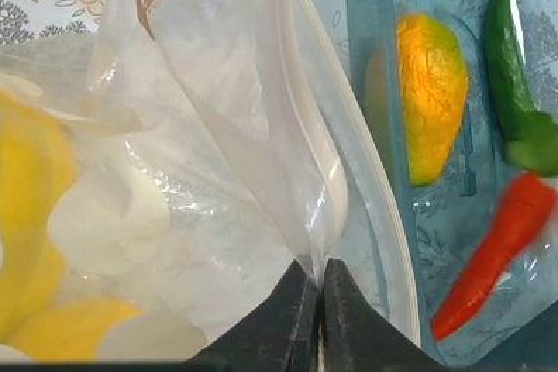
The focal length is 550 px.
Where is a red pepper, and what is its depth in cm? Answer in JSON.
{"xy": [526, 207], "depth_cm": 39.8}
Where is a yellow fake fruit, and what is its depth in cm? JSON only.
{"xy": [429, 52], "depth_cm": 33.1}
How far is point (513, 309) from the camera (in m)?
0.48
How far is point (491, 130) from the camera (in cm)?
45.6
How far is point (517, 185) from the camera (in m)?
0.41
